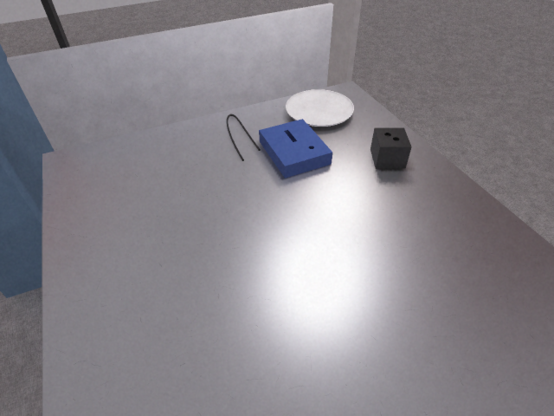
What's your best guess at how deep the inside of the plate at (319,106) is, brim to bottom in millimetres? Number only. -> 20
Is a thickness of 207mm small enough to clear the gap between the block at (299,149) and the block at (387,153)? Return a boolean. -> false
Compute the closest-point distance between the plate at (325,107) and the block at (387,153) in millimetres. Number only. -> 134
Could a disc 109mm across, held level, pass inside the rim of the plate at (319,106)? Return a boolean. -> true
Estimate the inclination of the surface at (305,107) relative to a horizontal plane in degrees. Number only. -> 0
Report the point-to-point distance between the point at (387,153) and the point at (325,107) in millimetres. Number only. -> 350
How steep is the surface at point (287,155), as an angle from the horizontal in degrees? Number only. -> 0
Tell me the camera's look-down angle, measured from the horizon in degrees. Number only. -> 45
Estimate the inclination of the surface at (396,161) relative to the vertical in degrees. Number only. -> 0
